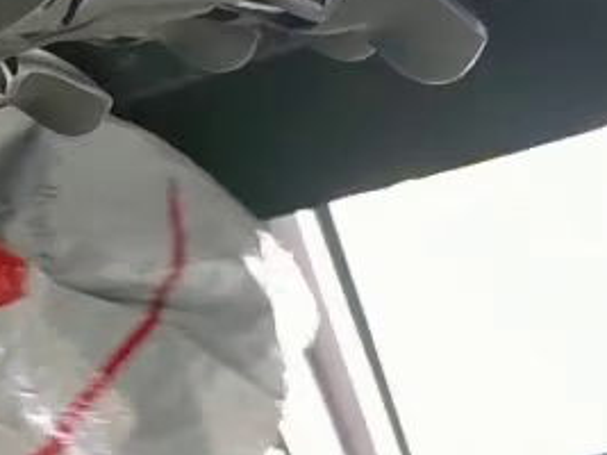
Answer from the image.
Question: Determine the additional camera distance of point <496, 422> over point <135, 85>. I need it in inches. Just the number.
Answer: 84.0

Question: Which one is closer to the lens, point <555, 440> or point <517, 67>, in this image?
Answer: point <517, 67>

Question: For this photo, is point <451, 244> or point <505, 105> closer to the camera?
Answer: point <505, 105>

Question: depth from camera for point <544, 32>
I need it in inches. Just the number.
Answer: 11.7

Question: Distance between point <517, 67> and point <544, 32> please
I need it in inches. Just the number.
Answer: 0.5

